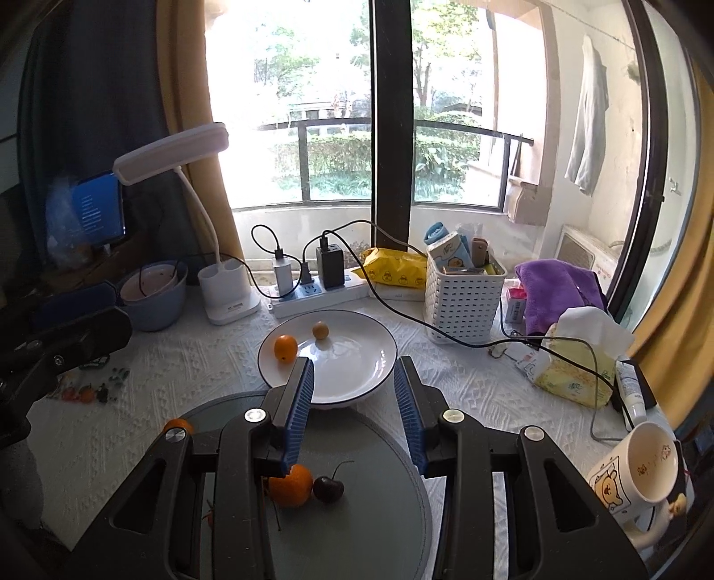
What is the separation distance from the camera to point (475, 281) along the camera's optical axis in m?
0.324

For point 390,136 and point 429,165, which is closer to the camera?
point 390,136

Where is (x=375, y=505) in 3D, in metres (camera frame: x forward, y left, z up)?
(0.195, -0.020, -0.196)

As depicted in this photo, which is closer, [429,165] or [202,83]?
[202,83]

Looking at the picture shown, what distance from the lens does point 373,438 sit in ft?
0.856

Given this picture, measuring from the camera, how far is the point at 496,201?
1844mm

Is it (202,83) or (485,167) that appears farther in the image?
(485,167)

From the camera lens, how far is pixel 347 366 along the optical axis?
347mm

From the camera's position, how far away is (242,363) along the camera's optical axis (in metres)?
0.359

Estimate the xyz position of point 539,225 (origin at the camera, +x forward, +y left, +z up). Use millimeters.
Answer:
(1751, -1454, 513)

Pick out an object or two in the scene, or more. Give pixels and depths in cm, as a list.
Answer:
- tissue pack (576, 357): 25.7 cm
- white plate (357, 366): 34.6 cm
- small brown fruit (320, 330): 38.9 cm
- white basket (464, 299): 33.9 cm
- cherry (328, 487): 19.3 cm

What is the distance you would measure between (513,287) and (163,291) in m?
0.588

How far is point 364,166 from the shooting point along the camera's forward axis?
5.571 ft

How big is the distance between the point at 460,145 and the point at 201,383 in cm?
207.8

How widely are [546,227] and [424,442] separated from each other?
2.321 m

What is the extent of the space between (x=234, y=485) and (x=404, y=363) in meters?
0.082

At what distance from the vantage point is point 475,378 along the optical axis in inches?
12.56

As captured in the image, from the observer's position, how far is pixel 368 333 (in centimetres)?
38.5
